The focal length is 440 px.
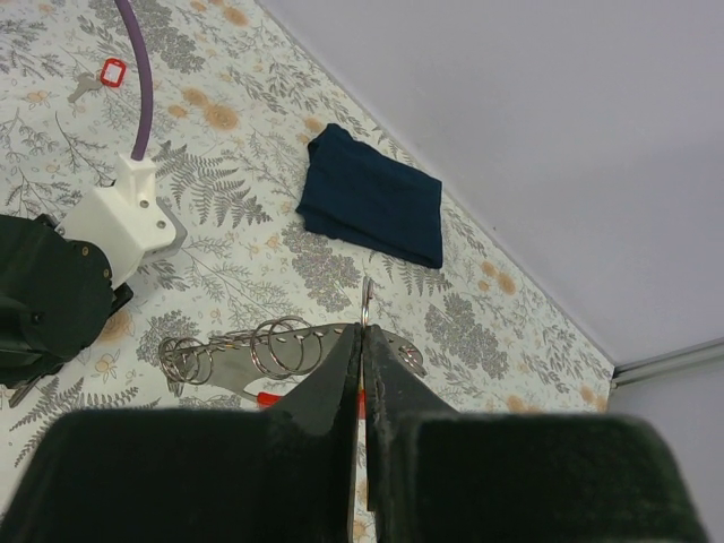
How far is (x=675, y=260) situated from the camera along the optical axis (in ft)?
2.131

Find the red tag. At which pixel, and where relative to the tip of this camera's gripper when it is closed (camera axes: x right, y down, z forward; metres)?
(112, 70), offset (-0.309, -0.270, 0.385)

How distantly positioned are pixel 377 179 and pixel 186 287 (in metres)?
0.308

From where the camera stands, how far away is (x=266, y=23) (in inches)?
28.30

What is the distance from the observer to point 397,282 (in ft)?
2.025

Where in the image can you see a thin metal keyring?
[364,298]

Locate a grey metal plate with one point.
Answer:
(242, 352)

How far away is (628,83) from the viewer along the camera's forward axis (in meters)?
0.551

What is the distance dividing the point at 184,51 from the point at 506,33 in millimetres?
440

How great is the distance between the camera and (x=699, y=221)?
602mm

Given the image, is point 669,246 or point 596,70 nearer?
point 596,70

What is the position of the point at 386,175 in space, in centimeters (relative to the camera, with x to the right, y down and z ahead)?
(3.0, -14.7, 64.6)

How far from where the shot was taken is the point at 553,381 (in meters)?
0.690

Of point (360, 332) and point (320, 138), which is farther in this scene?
point (320, 138)

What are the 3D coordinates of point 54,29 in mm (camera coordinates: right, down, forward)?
(-371, -294, 523)

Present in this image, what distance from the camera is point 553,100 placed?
607 millimetres

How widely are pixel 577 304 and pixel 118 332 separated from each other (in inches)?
28.08

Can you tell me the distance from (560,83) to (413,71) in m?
0.219

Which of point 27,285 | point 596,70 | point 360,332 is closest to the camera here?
point 360,332

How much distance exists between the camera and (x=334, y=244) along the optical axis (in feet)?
1.940
